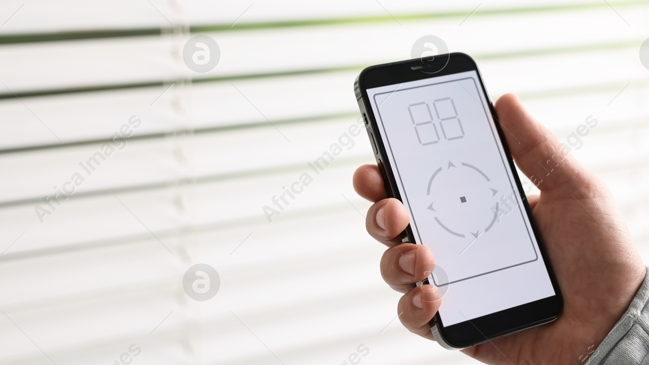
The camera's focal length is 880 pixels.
So is the ribbed cuff at <624, 344> further from the camera than 19 cm, would you say? Format: JSON -> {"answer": true}
Which is nearer in depth, pixel <626, 174> or the black smartphone at <459, 195>? Format: JSON -> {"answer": "black smartphone at <459, 195>"}
Hey, which is nearer the camera, pixel <424, 159> or pixel <318, 269>? Format: JSON -> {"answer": "pixel <424, 159>"}
